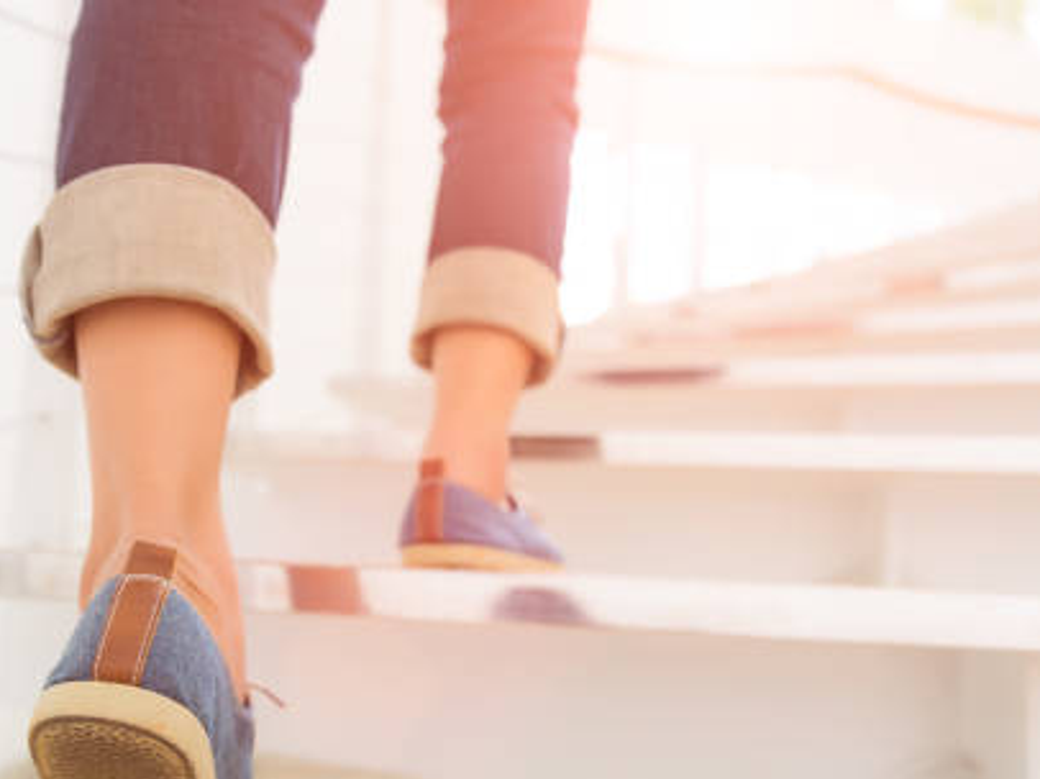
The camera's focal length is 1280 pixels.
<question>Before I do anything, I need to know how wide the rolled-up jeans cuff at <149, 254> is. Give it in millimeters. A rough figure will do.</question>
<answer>Roughly 114mm.</answer>
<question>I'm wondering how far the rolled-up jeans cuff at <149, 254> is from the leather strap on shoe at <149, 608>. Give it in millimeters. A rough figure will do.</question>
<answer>Roughly 161mm.</answer>
